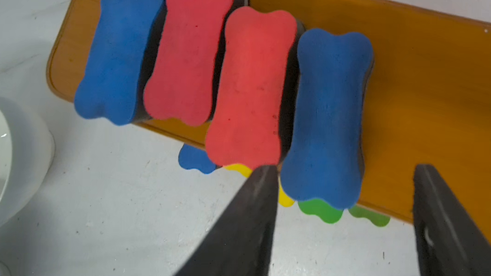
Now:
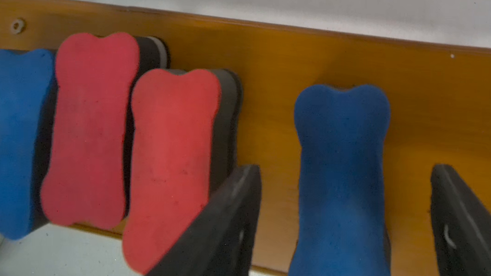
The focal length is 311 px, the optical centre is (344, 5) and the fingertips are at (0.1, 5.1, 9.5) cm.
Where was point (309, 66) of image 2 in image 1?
[363, 26]
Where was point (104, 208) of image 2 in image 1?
[193, 110]
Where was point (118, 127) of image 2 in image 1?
[212, 48]
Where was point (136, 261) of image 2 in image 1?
[214, 154]
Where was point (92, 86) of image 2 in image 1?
[194, 13]
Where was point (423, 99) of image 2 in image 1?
[457, 63]
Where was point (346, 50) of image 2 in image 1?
[396, 16]
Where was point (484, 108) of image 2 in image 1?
out of view
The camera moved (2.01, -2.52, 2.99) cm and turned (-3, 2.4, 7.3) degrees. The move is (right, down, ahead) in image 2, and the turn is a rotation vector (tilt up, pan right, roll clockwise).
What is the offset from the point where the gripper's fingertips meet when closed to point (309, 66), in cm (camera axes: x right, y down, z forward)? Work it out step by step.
In image 1: (363, 26)
Lens distortion: small
Without the rotation = (363, 26) rotated by (3, -2.4, -7.3) degrees = (351, 8)
Shift in y = 8 − 66 = -58 px
Pixels from centre = 8 − 5 = 3 px
Depth = (focal length × move down − pixels from centre × move ahead) ÷ shift = (311 × (-2.52) − 3 × 2.99) ÷ (-58) = (-783.72 − 8.97) ÷ (-58) = -792.69 ÷ (-58) = 13.7 cm
Right of the camera ≈ -1.5 cm
Down from the camera ≈ 2.5 cm
From the fingertips = (right, down, depth) − fingertips = (-1.5, 2.5, 13.7) − (0.1, 5.1, 9.5) = (-1.6, -2.6, 4.2) cm
Would closing now pinch that exact spot? no
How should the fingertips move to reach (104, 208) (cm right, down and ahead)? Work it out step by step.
In image 1: (193, 110)
Lens distortion: small
Without the rotation = (193, 110) rotated by (3, -2.4, -7.3) degrees = (193, 113)
Shift in y = 113 − 208 = -95 px
Pixels from centre = 113 − 5 = 108 px
Depth = (focal length × move down − pixels from centre × move ahead) ÷ shift = (311 × (-2.52) − 108 × 2.99) ÷ (-95) = (-783.72 − 322.92) ÷ (-95) = -1106.64 ÷ (-95) = 11.6 cm
Right of the camera ≈ -8.9 cm
Down from the camera ≈ 7.1 cm
From the fingertips = (right, down, depth) − fingertips = (-8.9, 7.1, 11.6) − (0.1, 5.1, 9.5) = (-9.0, 2.0, 2.1) cm
Would closing now pinch that exact spot? no
